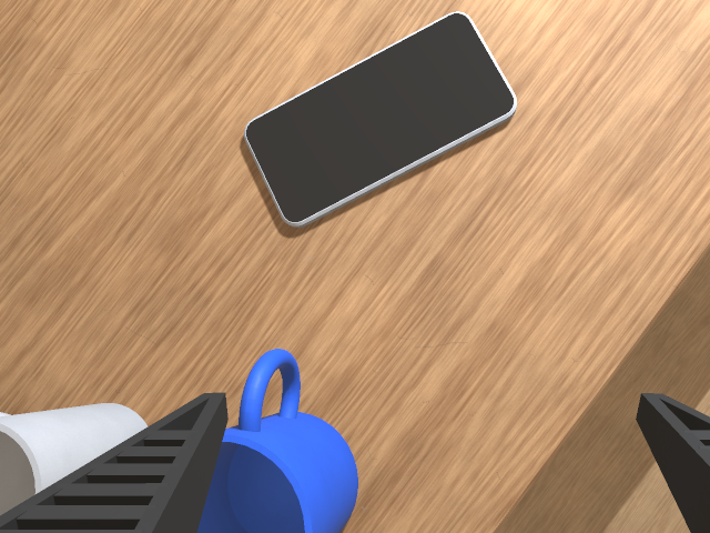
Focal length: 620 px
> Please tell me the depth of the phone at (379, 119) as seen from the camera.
~37.3 centimeters
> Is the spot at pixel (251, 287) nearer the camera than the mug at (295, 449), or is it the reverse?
the mug at (295, 449)
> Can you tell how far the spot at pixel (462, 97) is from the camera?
~36.6 centimeters
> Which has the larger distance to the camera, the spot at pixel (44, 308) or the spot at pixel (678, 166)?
the spot at pixel (44, 308)
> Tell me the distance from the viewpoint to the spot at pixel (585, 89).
~36.1 centimeters
